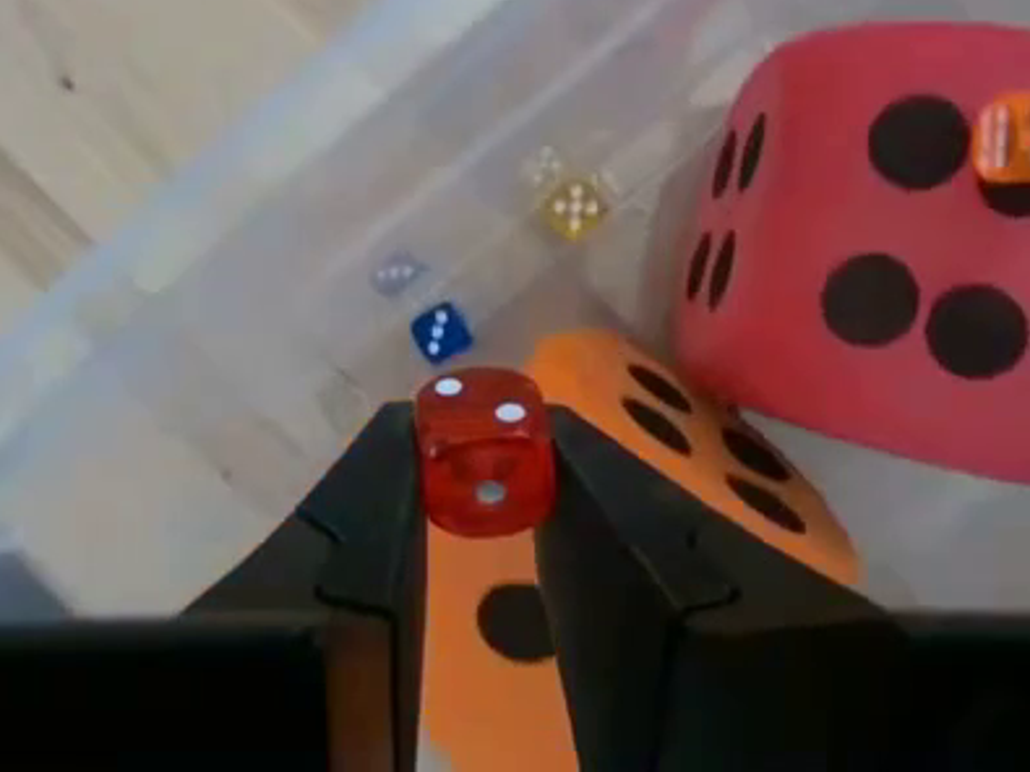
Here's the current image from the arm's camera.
the small red die seen at (483, 452), width
Give it in millimetres.
Answer:
14 millimeters
If you measured from the camera, would the big red die seen at (945, 262) or the small red die seen at (483, 452) be closer?
Answer:
The small red die
